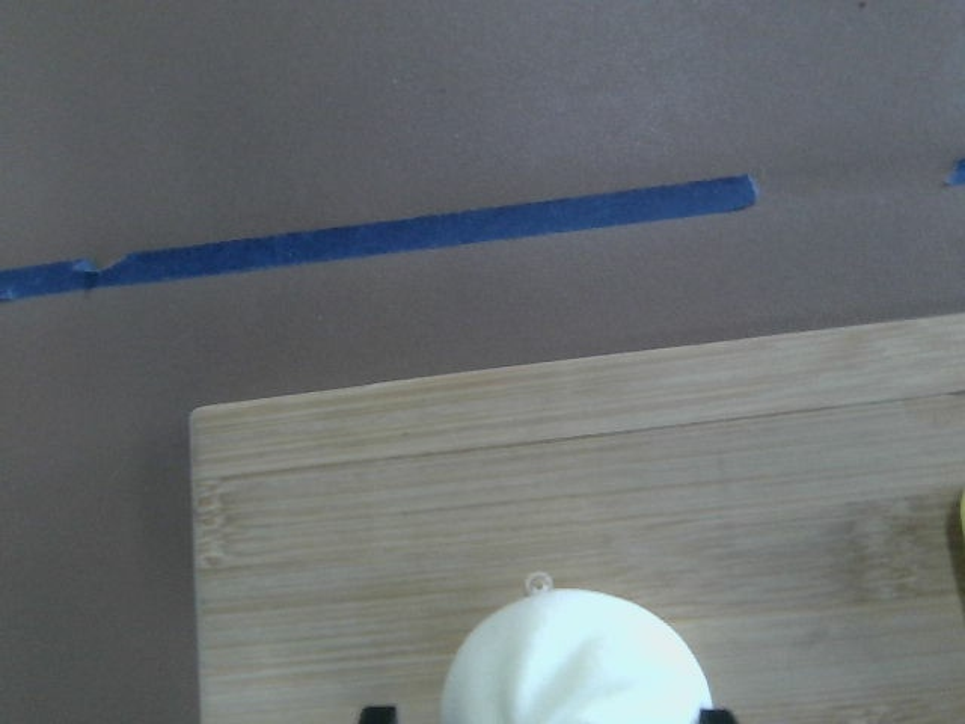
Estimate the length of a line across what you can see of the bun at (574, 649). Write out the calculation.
Physical span ≈ 5.0 cm
Edge pixels: (459, 649), (689, 649)
Span in the image = 689 - 459 = 230 px
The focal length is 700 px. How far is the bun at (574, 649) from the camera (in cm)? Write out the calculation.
Distance from the camera = focal length · physical span / span in the image = 700 · 5.0 / 230 = 15.2 cm
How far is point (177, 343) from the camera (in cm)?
20.7
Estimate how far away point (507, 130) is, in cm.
20.7
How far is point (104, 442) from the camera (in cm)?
20.4
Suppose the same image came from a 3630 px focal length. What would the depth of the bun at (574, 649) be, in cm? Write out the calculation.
Distance from the camera = focal length · physical span / span in the image = 3630 · 5.0 / 230 = 78.9 cm
